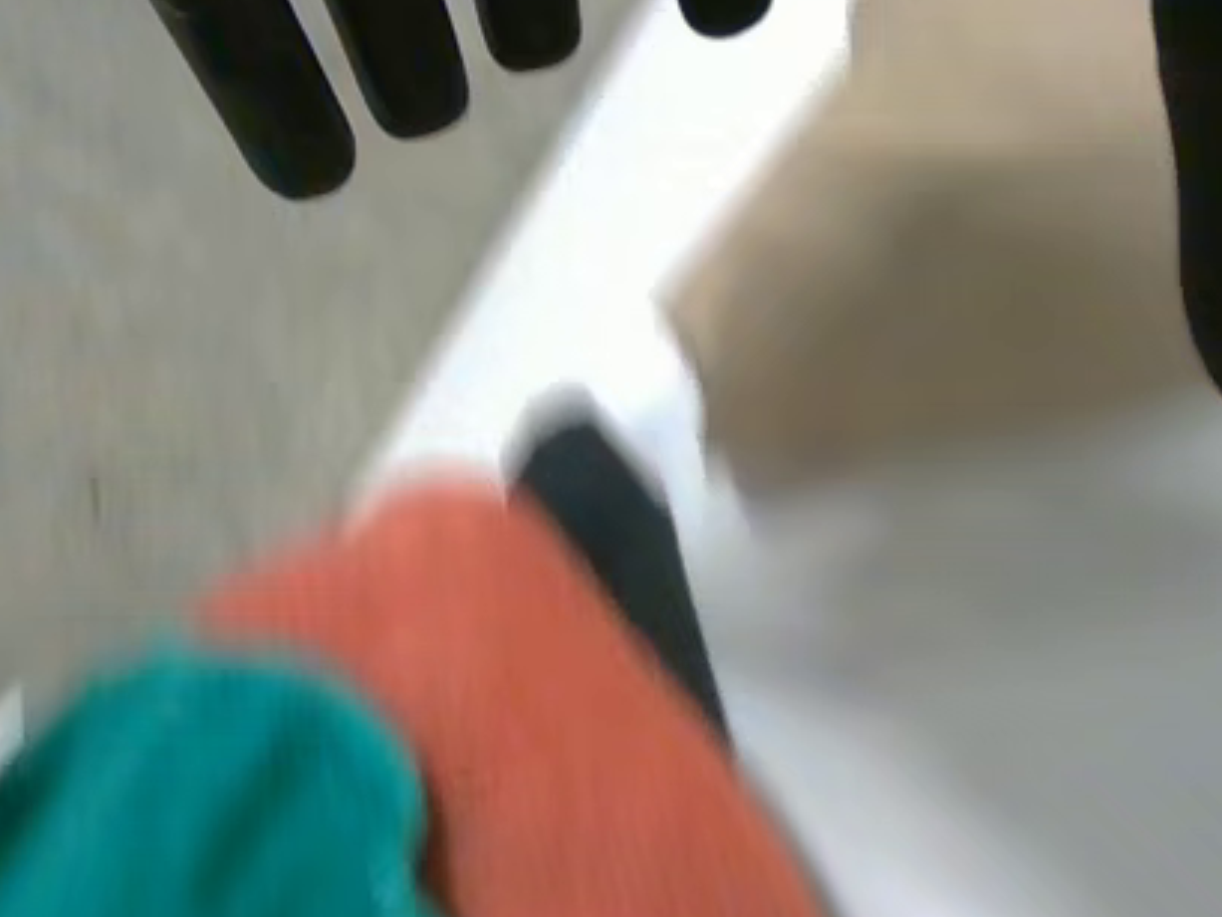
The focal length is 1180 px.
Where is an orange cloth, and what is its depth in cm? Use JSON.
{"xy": [625, 894], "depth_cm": 19.1}
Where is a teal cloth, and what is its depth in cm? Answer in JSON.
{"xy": [186, 873], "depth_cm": 23.1}
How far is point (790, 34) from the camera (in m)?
0.441
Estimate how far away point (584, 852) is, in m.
0.202
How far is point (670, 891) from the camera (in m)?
0.189
